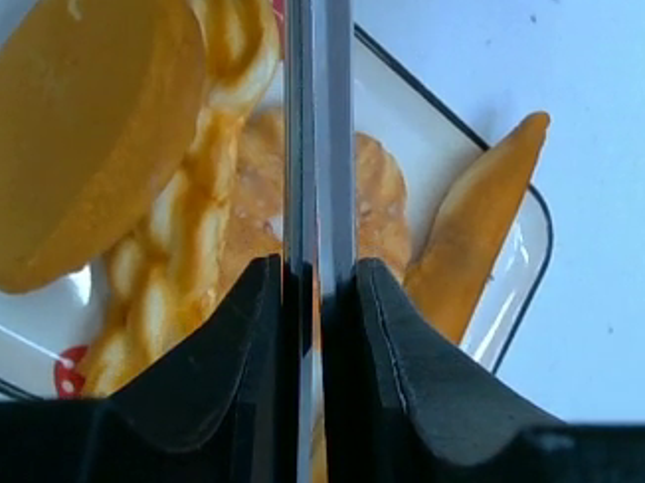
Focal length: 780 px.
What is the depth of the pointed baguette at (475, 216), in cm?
48.5
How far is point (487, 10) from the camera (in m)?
0.534
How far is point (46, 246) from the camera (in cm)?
31.4
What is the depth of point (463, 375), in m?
0.087
